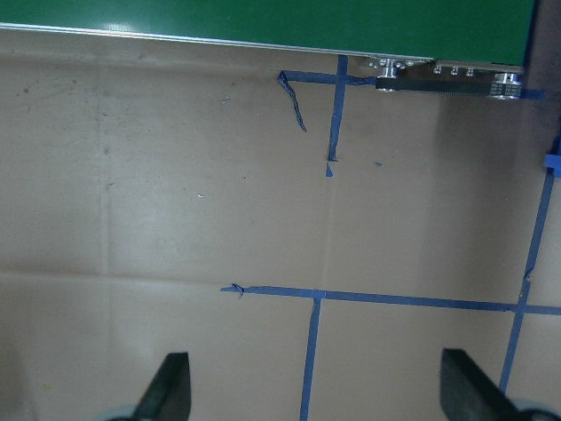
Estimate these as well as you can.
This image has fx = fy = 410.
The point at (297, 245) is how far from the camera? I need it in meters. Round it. 0.47 m
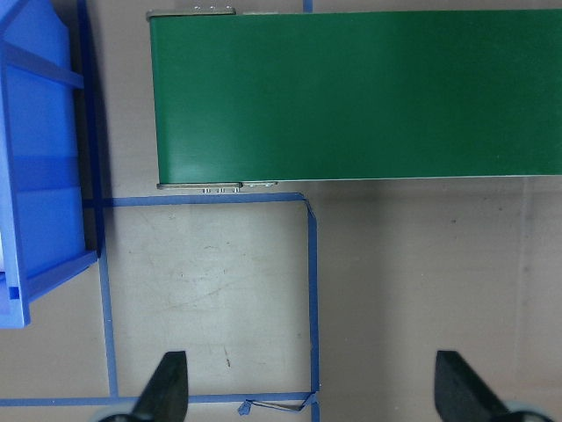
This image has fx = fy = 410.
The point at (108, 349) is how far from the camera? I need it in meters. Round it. 0.48 m
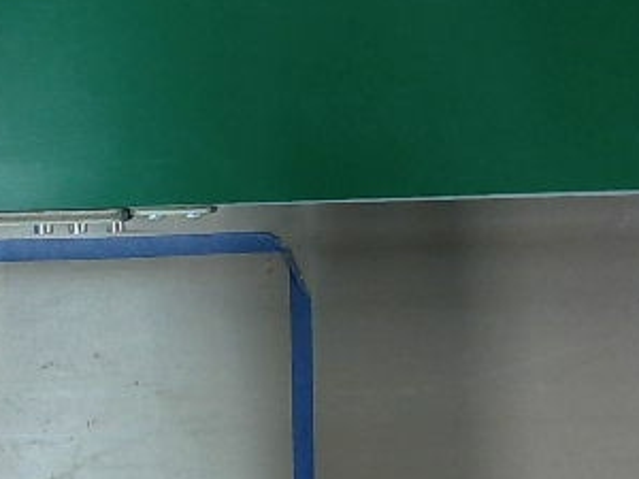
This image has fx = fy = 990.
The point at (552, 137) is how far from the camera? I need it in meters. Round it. 0.39 m
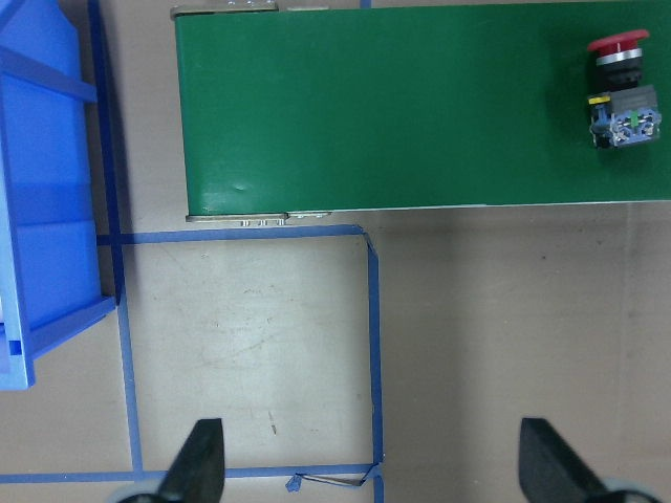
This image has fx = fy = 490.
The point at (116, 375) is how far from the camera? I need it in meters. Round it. 0.47 m
